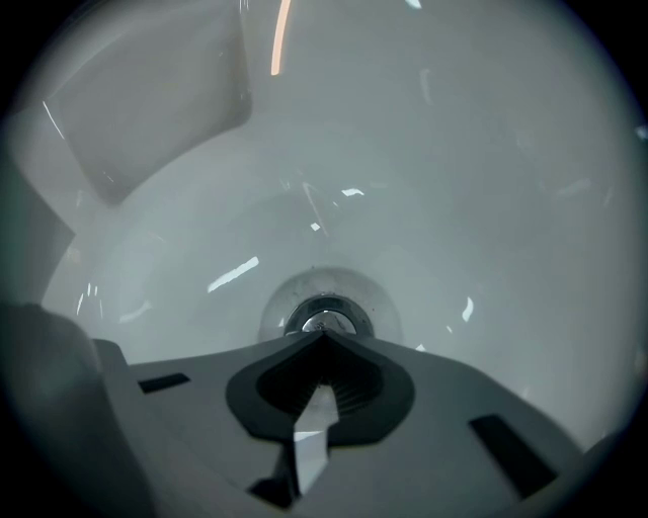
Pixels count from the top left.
* **depth reading for the spot at (210, 180):** 26 centimeters
* **lens-to-spot at (327, 151) distance:** 28 centimeters
* **the spot at (264, 142) observed depth:** 28 centimeters
* **the spot at (286, 121) distance from viewpoint:** 28 centimeters
* **dist the spot at (429, 171) to the spot at (286, 121):** 35 centimeters
* **measured distance the spot at (264, 142) to the spot at (210, 180):** 15 centimeters
* **depth at the spot at (245, 125):** 28 centimeters
